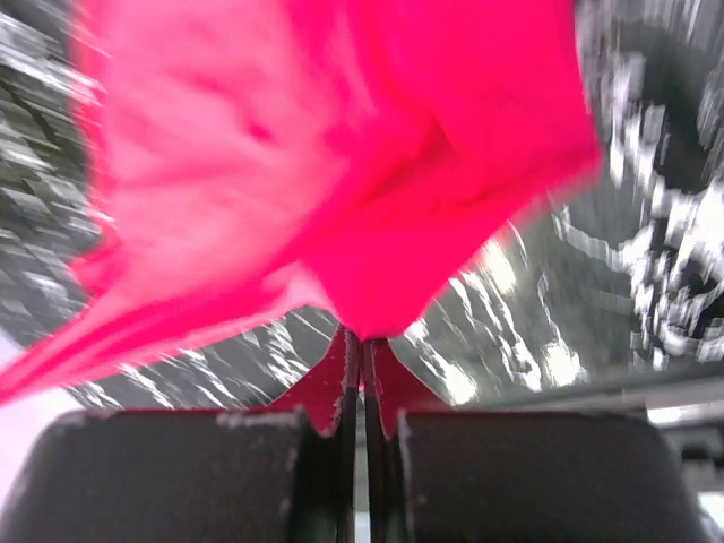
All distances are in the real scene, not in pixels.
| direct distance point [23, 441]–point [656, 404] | 87.8 centimetres |
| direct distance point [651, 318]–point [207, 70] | 33.1 centimetres |
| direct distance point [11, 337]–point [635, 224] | 84.8 centimetres |
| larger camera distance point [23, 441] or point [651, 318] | Point [23, 441] |
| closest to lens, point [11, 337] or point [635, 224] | Point [635, 224] |
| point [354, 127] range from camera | 27.5 centimetres |
